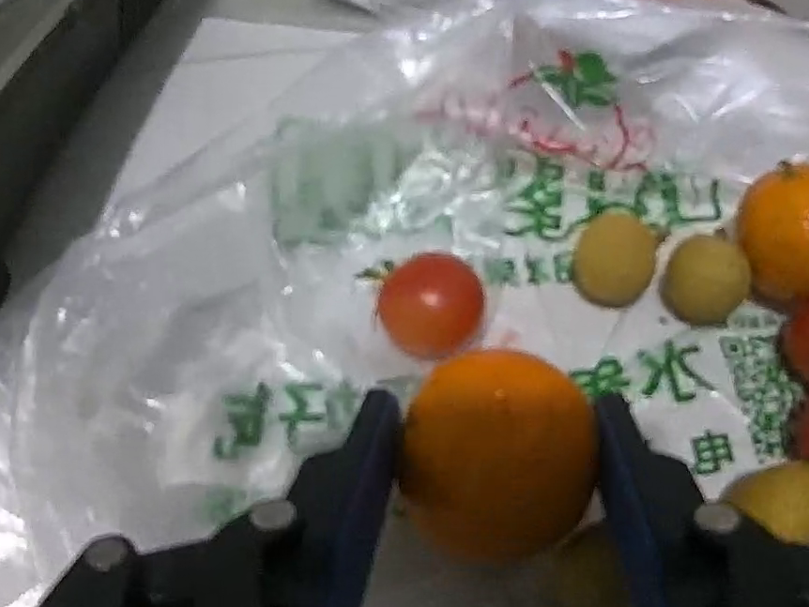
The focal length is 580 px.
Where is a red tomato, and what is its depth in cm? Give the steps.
Position in the image: (429, 309)
Edge pixels: (387, 334), (476, 276)
Size in the image = sqrt((476 - 387)^2 + (334 - 276)^2) = 106 px
True size: about 2.7 cm
Depth = focal length * true size / size in the image = 580 * 2.7 / 106 = 14.8 cm
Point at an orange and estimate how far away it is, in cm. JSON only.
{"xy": [502, 440], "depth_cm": 9.8}
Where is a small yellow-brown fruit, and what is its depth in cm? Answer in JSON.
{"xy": [706, 280], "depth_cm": 15.1}
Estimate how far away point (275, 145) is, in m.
0.167
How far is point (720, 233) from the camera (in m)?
0.187
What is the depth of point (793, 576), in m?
0.060
